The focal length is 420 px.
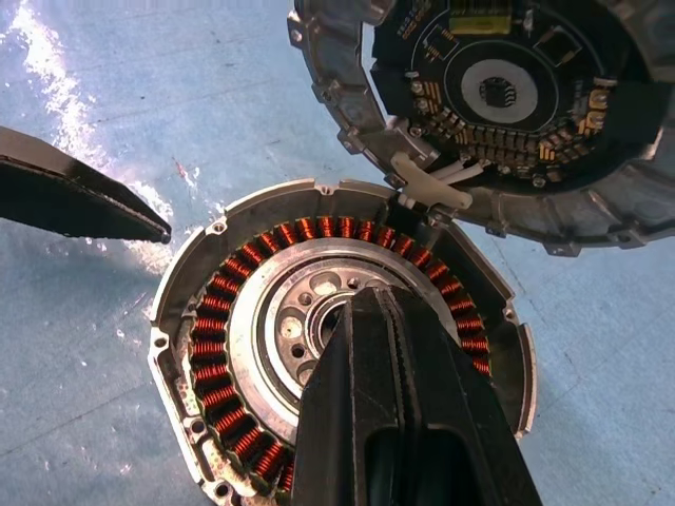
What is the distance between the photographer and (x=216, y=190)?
16.1 cm

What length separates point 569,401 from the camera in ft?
0.479

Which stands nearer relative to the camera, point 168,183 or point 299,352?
point 299,352

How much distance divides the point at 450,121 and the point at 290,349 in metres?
0.070

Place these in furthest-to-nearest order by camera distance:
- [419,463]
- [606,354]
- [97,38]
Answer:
[97,38], [606,354], [419,463]

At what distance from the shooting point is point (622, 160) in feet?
0.260

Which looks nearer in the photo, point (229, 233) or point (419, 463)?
point (419, 463)

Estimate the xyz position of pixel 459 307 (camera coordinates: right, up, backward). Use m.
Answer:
(0.034, -0.014, -0.110)

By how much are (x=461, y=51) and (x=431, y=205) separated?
4.7cm

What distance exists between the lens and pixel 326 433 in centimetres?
6.1

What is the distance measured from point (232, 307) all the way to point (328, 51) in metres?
0.069

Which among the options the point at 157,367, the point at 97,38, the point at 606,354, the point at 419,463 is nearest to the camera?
the point at 419,463

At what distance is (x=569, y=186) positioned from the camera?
9.2cm

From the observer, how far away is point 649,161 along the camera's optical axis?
2.99 inches

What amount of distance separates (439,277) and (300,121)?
0.106 metres

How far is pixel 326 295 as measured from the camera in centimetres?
11.1

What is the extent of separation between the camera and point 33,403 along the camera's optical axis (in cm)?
11.6

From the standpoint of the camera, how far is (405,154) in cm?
11.2

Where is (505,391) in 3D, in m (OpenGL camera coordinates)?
(0.044, -0.035, -0.107)

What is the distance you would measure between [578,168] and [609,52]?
26 millimetres

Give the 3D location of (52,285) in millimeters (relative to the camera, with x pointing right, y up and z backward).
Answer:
(-90, -9, -132)

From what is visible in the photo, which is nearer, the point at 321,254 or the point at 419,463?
the point at 419,463
